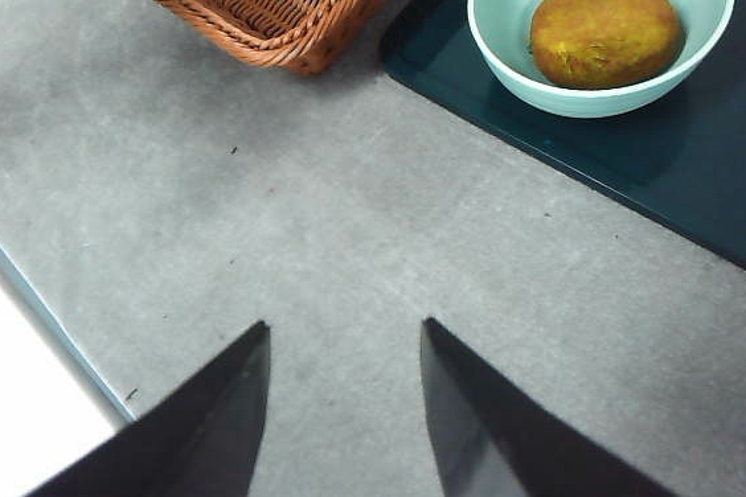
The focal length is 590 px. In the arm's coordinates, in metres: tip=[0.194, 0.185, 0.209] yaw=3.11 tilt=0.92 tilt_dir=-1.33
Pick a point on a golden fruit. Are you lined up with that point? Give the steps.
Golden fruit: pixel (605, 31)
Spot straight below the gripper: (473, 446)
Error right in the picture ≈ 0.087 m
Error up in the picture ≈ 0.180 m
Picture right, in the arm's axes = (cos(yaw), sin(yaw)) = (cos(3.11), sin(3.11)) = (-1.000, 0.032)
Picture up, in the arm's axes = (-sin(yaw), cos(yaw)) = (-0.032, -1.000)
Move = error right × picture right + error up × picture up = 0.087 × (-1.000, 0.032) + 0.180 × (-0.032, -1.000) = (-0.093, -0.177) m
Target = tip + move = (0.194, 0.185) + (-0.093, -0.177) = (0.101, 0.008) m
Distance to move = √((-0.093)² + (-0.177)²) = 0.200 m
Lined up (within 0.02 m)? 0.200 ≥ 0.02, so no
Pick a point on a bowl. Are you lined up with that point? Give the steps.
Bowl: pixel (507, 38)
Spot straight below the gripper: (473, 446)
Error right in the picture ≈ 0.043 m
Error up in the picture ≈ 0.205 m
Picture right, in the arm's axes = (cos(yaw), sin(yaw)) = (cos(3.11), sin(3.11)) = (-1.000, 0.032)
Picture up, in the arm's axes = (-sin(yaw), cos(yaw)) = (-0.032, -1.000)
Move = error right × picture right + error up × picture up = 0.043 × (-1.000, 0.032) + 0.205 × (-0.032, -1.000) = (-0.050, -0.204) m
Target = tip + move = (0.194, 0.185) + (-0.050, -0.204) = (0.144, -0.019) m
Distance to move = √((-0.050)² + (-0.204)²) = 0.210 m
Lined up (within 0.02 m)? 0.210 ≥ 0.02, so no
